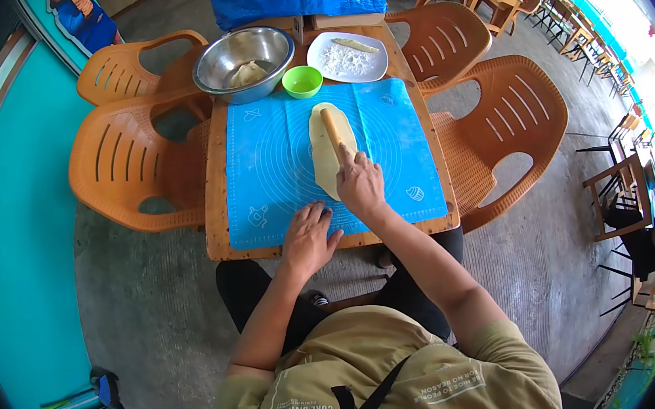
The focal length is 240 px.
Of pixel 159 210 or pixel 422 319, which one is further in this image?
pixel 159 210

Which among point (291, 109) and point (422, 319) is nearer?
point (422, 319)

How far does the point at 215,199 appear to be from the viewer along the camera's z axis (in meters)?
0.521

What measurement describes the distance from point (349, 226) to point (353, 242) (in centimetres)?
3.5

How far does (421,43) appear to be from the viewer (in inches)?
36.20

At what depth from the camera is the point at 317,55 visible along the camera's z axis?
0.627 m

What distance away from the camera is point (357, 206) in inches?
17.28

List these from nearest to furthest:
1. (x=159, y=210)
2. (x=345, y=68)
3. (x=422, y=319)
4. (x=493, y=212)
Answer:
(x=422, y=319) < (x=345, y=68) < (x=493, y=212) < (x=159, y=210)

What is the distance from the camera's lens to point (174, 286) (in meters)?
1.024

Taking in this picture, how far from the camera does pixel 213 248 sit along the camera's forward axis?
19.49 inches

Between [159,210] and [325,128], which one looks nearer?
[325,128]

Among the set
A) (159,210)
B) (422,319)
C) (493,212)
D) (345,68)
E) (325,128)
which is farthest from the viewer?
(159,210)

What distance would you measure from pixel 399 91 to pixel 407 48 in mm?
655

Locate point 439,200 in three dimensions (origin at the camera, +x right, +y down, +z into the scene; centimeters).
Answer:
(26.2, -0.9, 53.0)

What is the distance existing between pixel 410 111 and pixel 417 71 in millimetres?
536

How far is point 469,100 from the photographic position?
1309 millimetres

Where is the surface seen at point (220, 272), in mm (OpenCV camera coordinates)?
(-303, 195, 624)

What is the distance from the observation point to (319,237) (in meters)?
0.434

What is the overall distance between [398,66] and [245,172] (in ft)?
1.773

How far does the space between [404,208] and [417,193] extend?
48 mm

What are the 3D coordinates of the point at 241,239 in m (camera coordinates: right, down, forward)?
(-0.186, 0.075, 0.500)

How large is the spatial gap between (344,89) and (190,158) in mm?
696

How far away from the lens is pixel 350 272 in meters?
1.063
